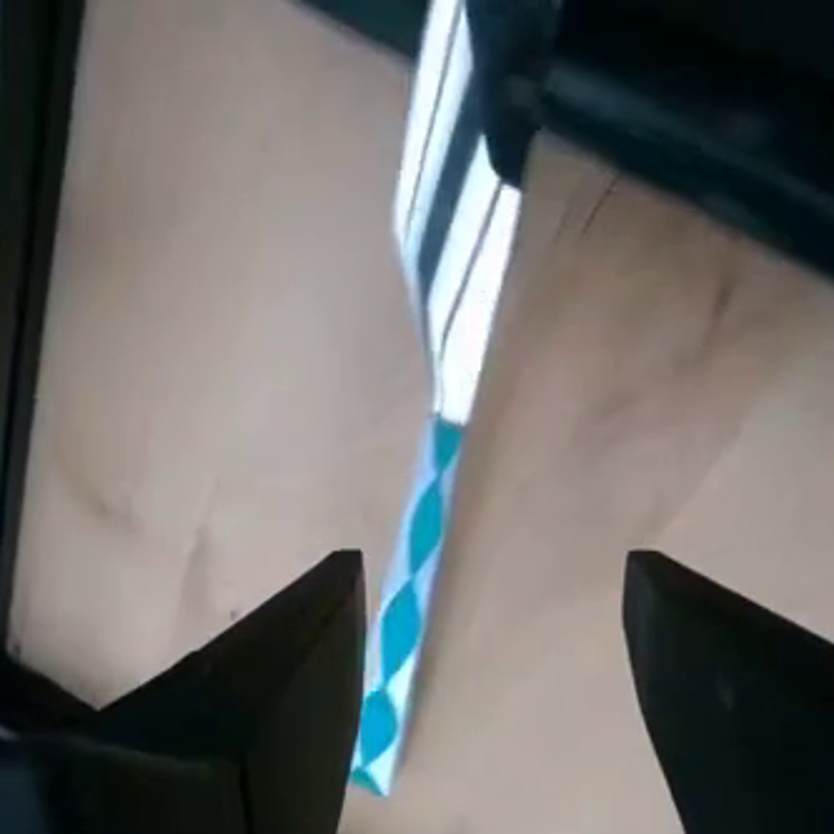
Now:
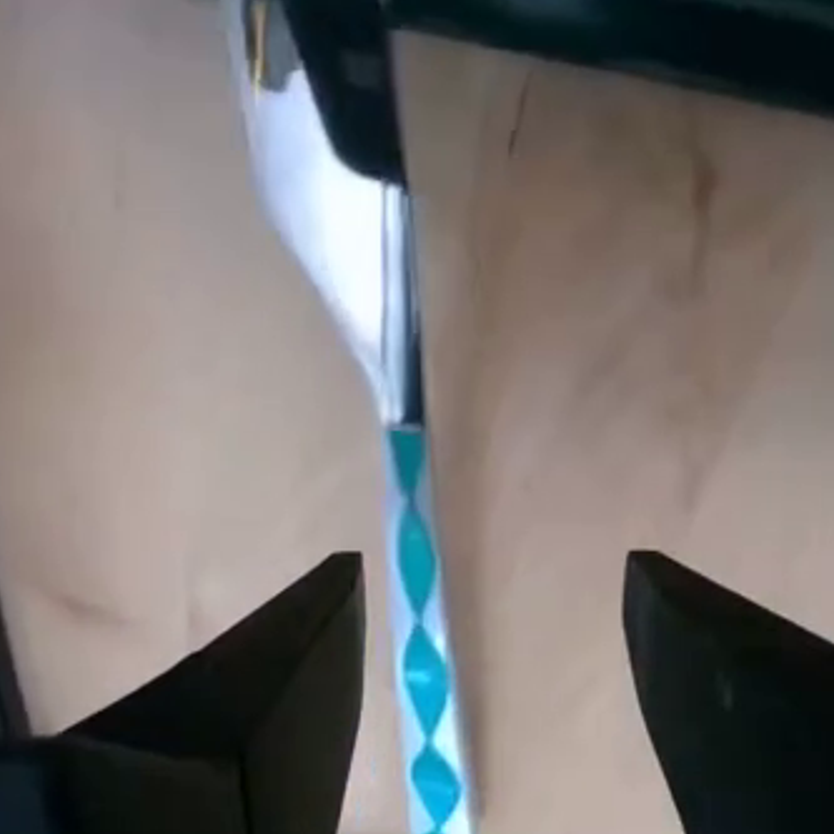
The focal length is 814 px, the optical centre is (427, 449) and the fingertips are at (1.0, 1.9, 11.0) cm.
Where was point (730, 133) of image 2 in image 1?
[752, 264]
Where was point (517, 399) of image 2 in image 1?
[536, 416]
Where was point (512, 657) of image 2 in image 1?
[474, 626]
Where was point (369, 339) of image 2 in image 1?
[433, 343]
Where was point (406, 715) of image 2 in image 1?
[373, 658]
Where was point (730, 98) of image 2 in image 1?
[763, 244]
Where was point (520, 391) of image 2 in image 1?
[540, 411]
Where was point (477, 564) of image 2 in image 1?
[465, 545]
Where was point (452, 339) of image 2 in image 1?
[500, 361]
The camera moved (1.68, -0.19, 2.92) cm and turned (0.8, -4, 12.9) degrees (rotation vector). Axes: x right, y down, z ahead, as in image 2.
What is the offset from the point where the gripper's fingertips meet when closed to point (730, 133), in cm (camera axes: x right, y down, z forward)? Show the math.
Same point in image 1: (752, 264)
Lens distortion: small
Corrected for the turn = (752, 264) rotated by (-0.8, 4, -12.9) degrees = (768, 195)
Shift in y = 195 − 133 = 62 px
Pixels from centre = 195 − 449 = -254 px
Depth = (focal length × move down − pixels from centre × move ahead) ÷ shift = (814 × (-0.19) − (-254) × 2.92) ÷ 62 = (-154.66 − (-741.68)) ÷ 62 = 587.02 ÷ 62 = 9.5 cm
Right of the camera = (x − centre x) × depth ÷ focal length = (730 − 427) × 9.5 ÷ 814 = 3.5 cm
Down from the camera = (y − centre y) × depth ÷ focal length = (133 − 449) × 9.5 ÷ 814 = -3.7 cm
From the fingertips = (right, down, depth) − fingertips = (3.5, -3.7, 9.5) − (1.0, 1.9, 11.0) = (2.5, -5.6, -1.5) cm
Between the fingers? no
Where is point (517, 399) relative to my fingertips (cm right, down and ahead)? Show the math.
Same point in image 1: (536, 416)
Lens distortion: small
Corrected for the turn = (536, 416) rotated by (-0.8, 4, -12.9) degrees = (585, 397)
Shift in x = 585 − 517 = 68 px
Pixels from centre = 585 − 427 = 158 px
Depth = (focal length × move right − pixels from centre × move ahead) ÷ shift = (814 × 1.68 − 158 × 2.92) ÷ 68 = (1367.52 − 461.36) ÷ 68 = 906.16 ÷ 68 = 13.3 cm
Right of the camera = (x − centre x) × depth ÷ focal length = (517 − 427) × 13.3 ÷ 814 = 1.5 cm
Down from the camera = (y − centre y) × depth ÷ focal length = (399 − 449) × 13.3 ÷ 814 = -0.8 cm
From the fingertips = (right, down, depth) − fingertips = (1.5, -0.8, 13.3) − (1.0, 1.9, 11.0) = (0.5, -2.7, 2.3) cm
Between the fingers? no
